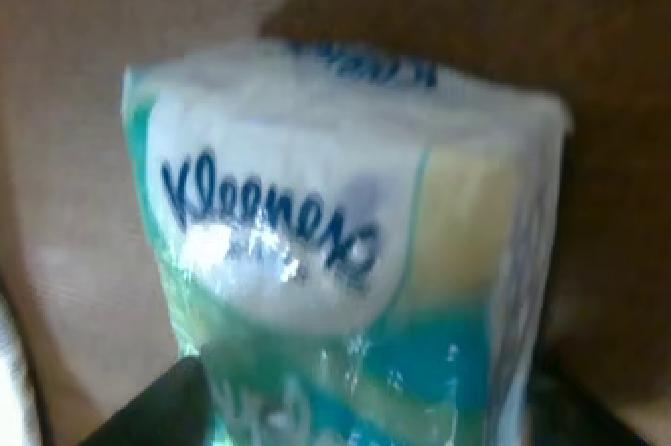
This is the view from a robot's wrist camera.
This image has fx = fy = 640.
**where's the teal packet from the tool tip, lateral vertical and depth
I need it in mm.**
2 millimetres to the left, 43 millimetres up and 13 millimetres back

